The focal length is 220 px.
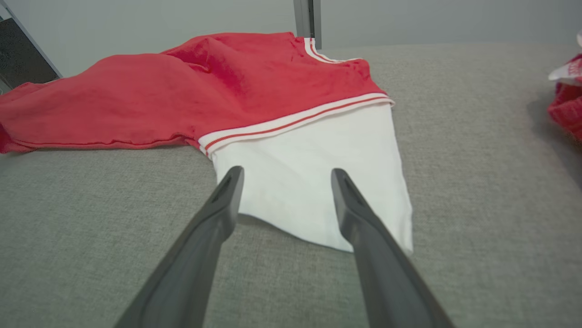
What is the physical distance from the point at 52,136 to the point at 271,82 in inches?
8.75

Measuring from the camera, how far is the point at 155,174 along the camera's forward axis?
0.554 ft

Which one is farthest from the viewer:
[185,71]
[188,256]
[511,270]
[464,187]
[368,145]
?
[185,71]

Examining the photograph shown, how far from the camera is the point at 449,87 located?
0.200 meters

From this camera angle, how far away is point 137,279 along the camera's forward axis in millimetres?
118

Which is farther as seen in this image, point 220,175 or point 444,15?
point 444,15

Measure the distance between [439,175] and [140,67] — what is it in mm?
323

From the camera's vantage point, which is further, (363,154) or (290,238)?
(363,154)

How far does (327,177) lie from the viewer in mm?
147

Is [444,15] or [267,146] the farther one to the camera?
[444,15]

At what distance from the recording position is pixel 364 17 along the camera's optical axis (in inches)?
21.10

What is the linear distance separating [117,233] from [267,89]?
6.28 inches

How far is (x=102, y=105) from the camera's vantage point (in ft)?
0.727

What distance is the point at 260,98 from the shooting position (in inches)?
8.02

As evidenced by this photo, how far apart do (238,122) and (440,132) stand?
0.153 meters

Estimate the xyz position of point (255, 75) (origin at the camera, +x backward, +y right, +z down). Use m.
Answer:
(-0.223, -0.034, -0.086)

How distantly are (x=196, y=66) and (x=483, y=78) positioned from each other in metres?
0.314

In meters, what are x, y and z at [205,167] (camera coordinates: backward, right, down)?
(-0.166, -0.062, 0.004)

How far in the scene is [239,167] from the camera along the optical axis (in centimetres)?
10.4

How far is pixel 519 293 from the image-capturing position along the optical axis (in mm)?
91

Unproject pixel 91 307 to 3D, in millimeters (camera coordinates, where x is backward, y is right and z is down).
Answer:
(-112, -105, 77)

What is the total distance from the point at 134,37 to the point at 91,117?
62.3 centimetres

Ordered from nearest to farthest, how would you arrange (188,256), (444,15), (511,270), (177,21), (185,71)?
(188,256) < (511,270) < (185,71) < (444,15) < (177,21)
